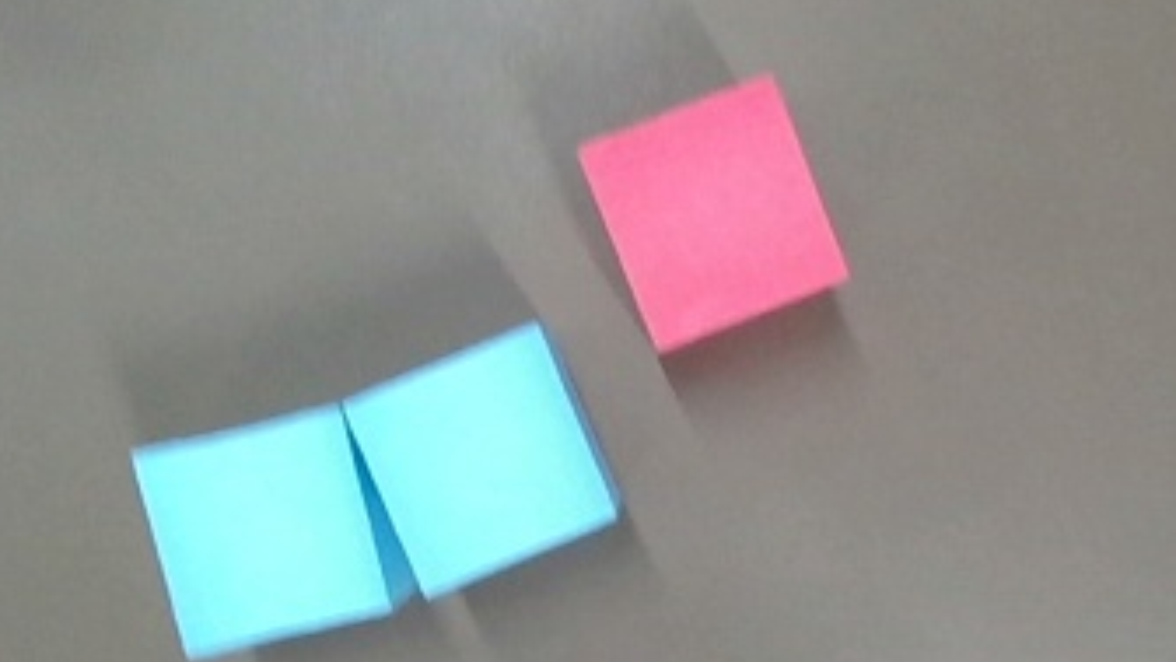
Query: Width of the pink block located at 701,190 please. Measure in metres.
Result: 0.059 m
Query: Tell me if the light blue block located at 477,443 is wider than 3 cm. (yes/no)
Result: yes
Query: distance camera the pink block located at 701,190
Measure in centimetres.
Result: 38.4 cm
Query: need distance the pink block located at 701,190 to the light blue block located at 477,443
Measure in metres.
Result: 0.096 m
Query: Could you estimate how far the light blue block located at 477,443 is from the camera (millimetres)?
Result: 387 mm
